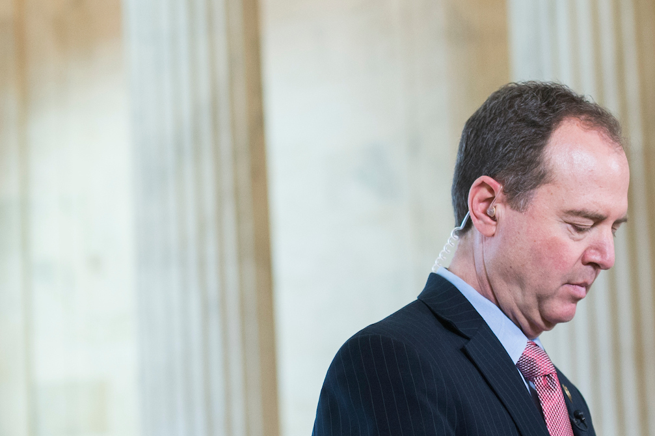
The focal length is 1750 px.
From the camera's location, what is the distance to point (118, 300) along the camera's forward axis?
22.8 metres

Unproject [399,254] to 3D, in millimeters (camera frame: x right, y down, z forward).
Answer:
(855, 441, 20932)

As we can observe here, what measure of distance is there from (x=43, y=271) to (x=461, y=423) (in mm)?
19327

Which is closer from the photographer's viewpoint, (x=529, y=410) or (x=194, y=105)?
(x=529, y=410)

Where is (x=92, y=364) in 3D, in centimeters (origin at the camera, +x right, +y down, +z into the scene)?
(-306, 191, 2273)

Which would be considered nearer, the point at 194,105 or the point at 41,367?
the point at 194,105

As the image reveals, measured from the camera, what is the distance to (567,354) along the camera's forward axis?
14084mm

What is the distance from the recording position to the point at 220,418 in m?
16.3

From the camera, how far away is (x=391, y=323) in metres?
4.50

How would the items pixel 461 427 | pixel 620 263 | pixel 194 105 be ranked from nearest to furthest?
pixel 461 427
pixel 620 263
pixel 194 105

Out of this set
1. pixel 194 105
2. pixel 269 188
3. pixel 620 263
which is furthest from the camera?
pixel 269 188

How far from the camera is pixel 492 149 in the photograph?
478 centimetres

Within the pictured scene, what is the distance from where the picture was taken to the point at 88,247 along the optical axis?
76.0ft

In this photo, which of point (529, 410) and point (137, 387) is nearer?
point (529, 410)

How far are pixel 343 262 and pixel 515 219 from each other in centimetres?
1670

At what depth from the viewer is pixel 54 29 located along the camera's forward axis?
23.9m

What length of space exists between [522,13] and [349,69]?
6.68m

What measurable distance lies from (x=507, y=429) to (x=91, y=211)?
62.8ft

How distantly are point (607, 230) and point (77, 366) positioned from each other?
60.9ft

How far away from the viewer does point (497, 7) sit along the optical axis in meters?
20.5

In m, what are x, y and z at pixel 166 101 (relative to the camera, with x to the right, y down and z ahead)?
(-1.58, -1.14, 17.12)

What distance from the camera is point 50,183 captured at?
2347 centimetres

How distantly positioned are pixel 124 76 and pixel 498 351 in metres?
19.1
